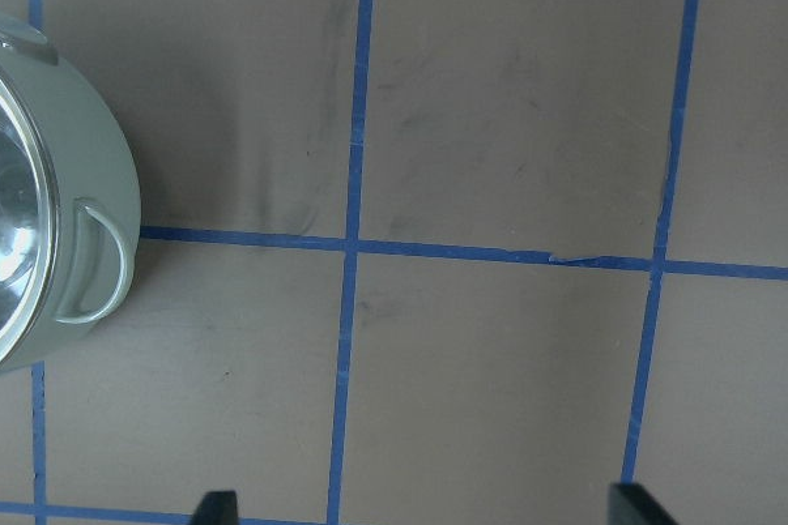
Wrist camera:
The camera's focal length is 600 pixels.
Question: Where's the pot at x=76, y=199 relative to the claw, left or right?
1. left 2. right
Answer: 1.

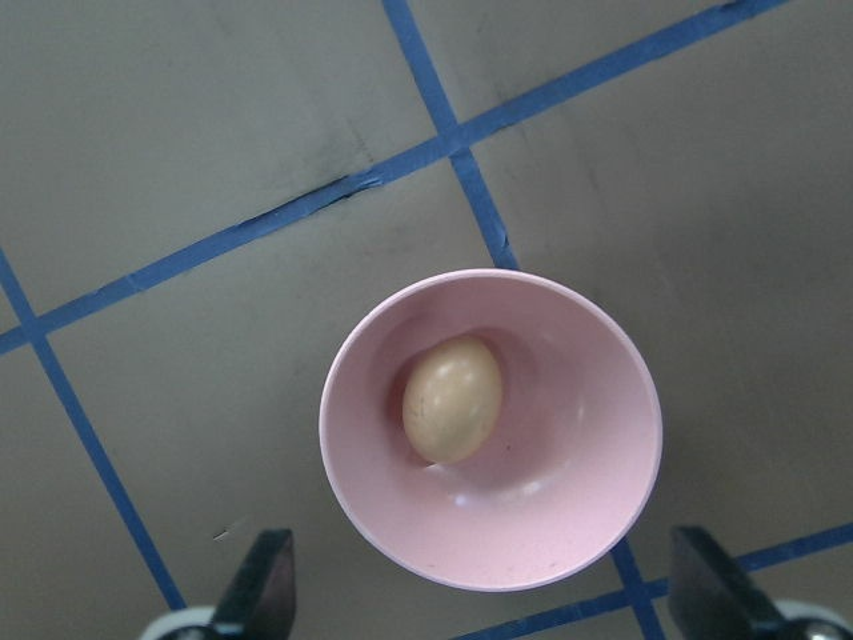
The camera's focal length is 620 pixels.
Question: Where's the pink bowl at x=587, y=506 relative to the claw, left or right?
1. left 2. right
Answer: 2.

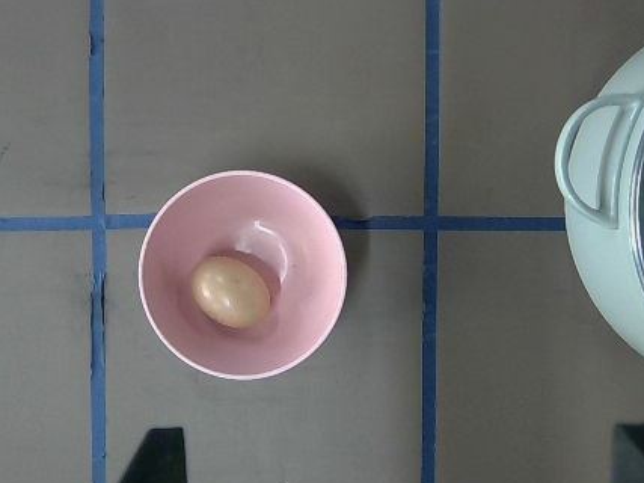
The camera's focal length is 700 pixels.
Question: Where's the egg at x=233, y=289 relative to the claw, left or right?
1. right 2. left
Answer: 2.

